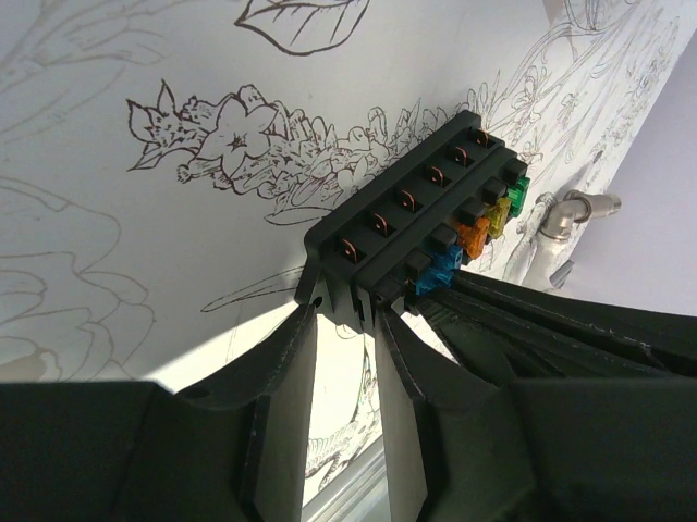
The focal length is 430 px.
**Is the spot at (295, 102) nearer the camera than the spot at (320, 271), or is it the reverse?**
spot at (295, 102)

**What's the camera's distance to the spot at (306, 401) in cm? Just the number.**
11.7

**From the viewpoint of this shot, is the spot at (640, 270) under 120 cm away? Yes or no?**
yes

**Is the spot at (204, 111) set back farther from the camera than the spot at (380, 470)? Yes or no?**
no

